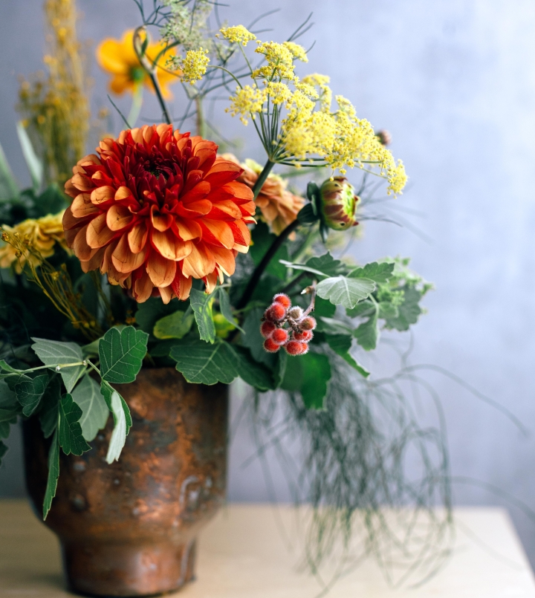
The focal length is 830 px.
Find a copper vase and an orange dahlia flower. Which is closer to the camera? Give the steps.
Copper vase: pixel (137, 488), depth ≈ 50.8 cm
Orange dahlia flower: pixel (158, 212), depth ≈ 43.6 cm
Compare the depths: 43.6 < 50.8
Answer: orange dahlia flower
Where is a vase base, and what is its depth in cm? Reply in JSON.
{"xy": [128, 568], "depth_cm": 53.1}
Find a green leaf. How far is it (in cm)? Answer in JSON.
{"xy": [52, 474], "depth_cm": 43.9}
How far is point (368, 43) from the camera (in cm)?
71.4
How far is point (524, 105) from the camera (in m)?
0.714
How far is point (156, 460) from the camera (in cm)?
51.0
